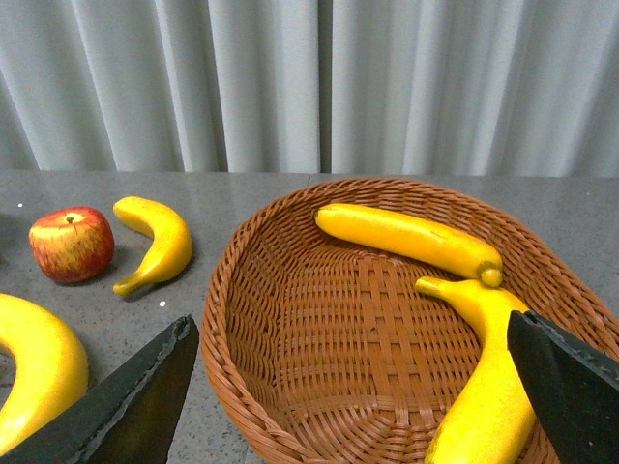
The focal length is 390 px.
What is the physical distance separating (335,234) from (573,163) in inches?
18.20

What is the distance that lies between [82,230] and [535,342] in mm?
386

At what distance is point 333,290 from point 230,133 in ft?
1.28

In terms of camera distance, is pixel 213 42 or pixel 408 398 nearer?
pixel 408 398

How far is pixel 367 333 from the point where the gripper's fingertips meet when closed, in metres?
0.21

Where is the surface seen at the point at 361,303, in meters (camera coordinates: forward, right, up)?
(0.334, 0.044, -0.057)

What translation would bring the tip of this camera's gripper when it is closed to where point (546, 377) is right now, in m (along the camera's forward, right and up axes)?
(-0.015, 0.045, -0.009)

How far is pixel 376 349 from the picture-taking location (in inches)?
11.38

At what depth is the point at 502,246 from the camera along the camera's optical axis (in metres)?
0.34

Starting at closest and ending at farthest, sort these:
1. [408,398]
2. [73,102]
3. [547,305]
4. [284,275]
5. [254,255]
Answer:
[408,398] < [547,305] < [254,255] < [284,275] < [73,102]

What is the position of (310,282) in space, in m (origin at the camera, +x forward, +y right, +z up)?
(0.359, 0.001, -0.043)

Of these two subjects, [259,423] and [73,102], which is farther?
[73,102]

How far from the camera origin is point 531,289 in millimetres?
297

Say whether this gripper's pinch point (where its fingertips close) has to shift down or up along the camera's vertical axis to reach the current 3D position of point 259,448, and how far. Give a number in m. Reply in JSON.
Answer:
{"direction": "down", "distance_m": 0.069}

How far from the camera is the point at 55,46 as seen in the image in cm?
60.5

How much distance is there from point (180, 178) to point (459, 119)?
18.16 inches

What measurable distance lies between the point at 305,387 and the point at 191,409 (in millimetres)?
78

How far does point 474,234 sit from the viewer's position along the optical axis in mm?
371

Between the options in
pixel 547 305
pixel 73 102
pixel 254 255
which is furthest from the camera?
pixel 73 102

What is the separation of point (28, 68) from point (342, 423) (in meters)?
0.70

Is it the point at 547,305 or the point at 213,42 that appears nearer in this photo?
the point at 547,305

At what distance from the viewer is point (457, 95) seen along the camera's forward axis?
0.59 meters

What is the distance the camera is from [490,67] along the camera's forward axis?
55.0cm

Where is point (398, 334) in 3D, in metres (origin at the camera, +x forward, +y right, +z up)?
(0.302, 0.070, -0.077)

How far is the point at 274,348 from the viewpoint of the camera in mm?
286

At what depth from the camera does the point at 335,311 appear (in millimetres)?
324

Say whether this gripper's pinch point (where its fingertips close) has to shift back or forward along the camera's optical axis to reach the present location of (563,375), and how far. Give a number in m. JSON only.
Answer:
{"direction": "back", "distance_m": 0.019}
